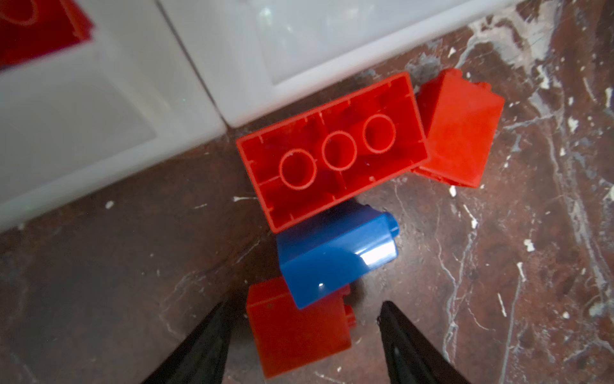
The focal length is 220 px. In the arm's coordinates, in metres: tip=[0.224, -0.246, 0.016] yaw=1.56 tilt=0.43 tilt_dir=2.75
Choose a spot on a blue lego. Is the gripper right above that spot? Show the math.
Blue lego: at (340, 244)
Going straight down, the gripper lands at: (304, 315)
Gap right in the picture ≈ 0.008 m
Gap up in the picture ≈ 0.036 m
Picture right, in the arm's axes = (cos(yaw), sin(yaw)) = (cos(1.56), sin(1.56)) = (0.011, 1.000)
Picture up, in the arm's axes = (-sin(yaw), cos(yaw)) = (-1.000, 0.011)
Move = gap right × picture right + gap up × picture up = 0.008 × (0.011, 1.000) + 0.036 × (-1.000, 0.011) = (-0.036, 0.008) m
Goal = tip + move = (0.224, -0.246) + (-0.036, 0.008) = (0.188, -0.238) m
Length of the move = √((-0.036)² + 0.008²) = 0.037 m
Lined up (within 0.02 m)? 0.037 ≥ 0.02, so no
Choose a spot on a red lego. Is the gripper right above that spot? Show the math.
Red lego: at (325, 155)
Going straight down, the gripper lands at: (304, 315)
Gap right in the picture ≈ 0.005 m
Gap up in the picture ≈ 0.064 m
Picture right, in the arm's axes = (cos(yaw), sin(yaw)) = (cos(1.56), sin(1.56)) = (0.011, 1.000)
Picture up, in the arm's axes = (-sin(yaw), cos(yaw)) = (-1.000, 0.011)
Move = gap right × picture right + gap up × picture up = 0.005 × (0.011, 1.000) + 0.064 × (-1.000, 0.011) = (-0.064, 0.006) m
Goal = tip + move = (0.224, -0.246) + (-0.064, 0.006) = (0.160, -0.240) m
Length of the move = √((-0.064)² + 0.006²) = 0.064 m
Lined up (within 0.02 m)? 0.064 ≥ 0.02, so no
